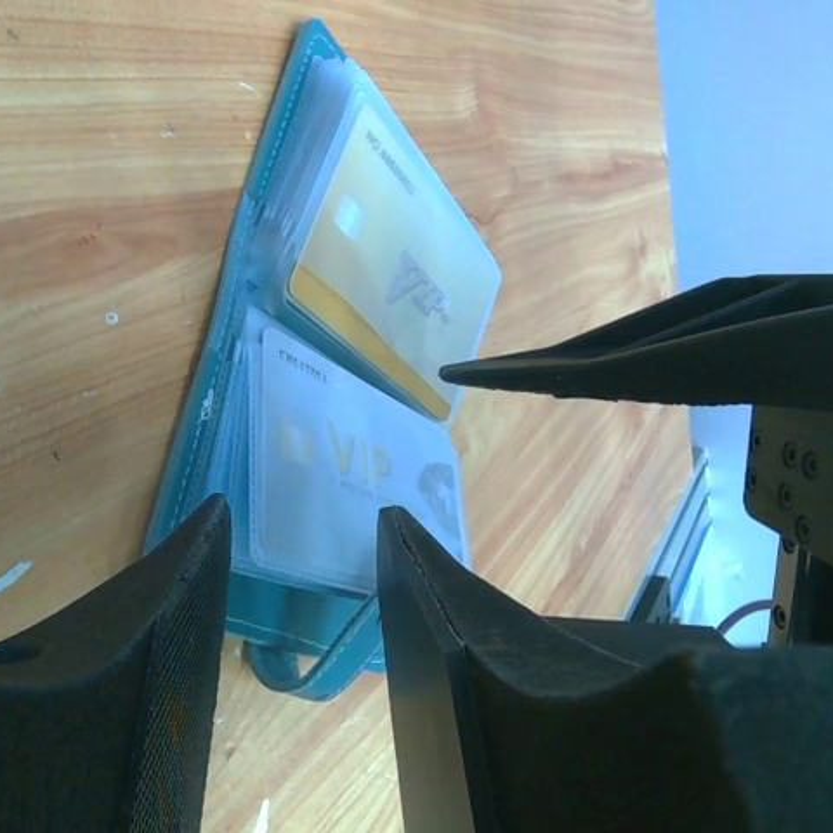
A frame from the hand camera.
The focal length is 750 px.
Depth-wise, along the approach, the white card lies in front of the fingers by 3.0 cm.
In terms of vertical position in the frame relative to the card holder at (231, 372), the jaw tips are further down.
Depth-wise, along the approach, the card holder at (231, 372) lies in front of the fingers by 3.4 cm.
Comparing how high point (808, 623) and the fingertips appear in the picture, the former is lower.
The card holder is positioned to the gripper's left.
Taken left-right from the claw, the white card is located 0.8 cm right.
